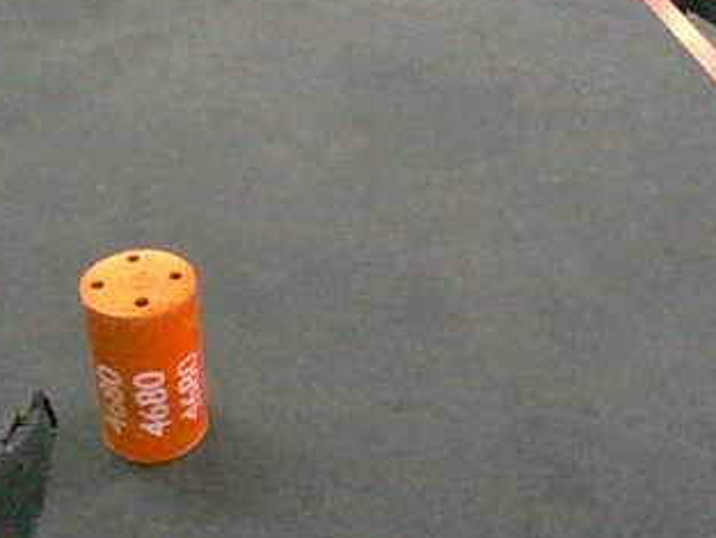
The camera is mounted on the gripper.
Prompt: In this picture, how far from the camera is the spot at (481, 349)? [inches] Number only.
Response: 18.4

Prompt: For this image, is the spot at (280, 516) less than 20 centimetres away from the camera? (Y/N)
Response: N

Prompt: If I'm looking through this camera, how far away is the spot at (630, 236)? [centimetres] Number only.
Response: 57.0

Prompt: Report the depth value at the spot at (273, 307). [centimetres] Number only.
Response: 48.6

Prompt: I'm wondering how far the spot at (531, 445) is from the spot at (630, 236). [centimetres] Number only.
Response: 20.6

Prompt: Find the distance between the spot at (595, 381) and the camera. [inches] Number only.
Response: 17.8

